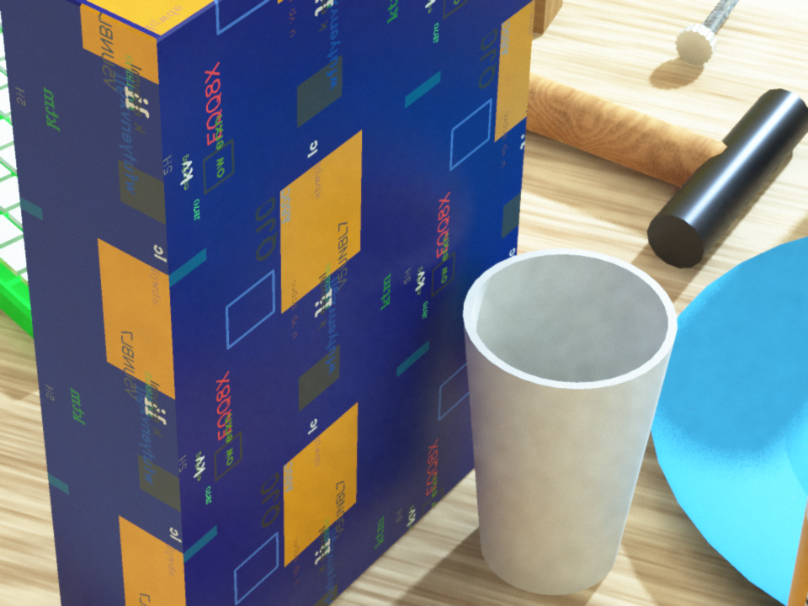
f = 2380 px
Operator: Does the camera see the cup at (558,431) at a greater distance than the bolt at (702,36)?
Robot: No.
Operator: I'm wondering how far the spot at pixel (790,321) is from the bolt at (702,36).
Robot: About 19.6 centimetres.
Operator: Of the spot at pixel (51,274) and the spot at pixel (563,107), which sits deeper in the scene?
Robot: Farther: the spot at pixel (563,107)
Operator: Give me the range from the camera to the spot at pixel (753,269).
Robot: Close to 99.3 centimetres.
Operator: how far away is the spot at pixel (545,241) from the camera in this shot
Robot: Looks like 102.8 centimetres.
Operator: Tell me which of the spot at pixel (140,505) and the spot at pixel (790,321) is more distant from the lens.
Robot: I think the spot at pixel (790,321).
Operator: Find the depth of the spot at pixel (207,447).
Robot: The camera is 74.3 centimetres from the spot at pixel (207,447).
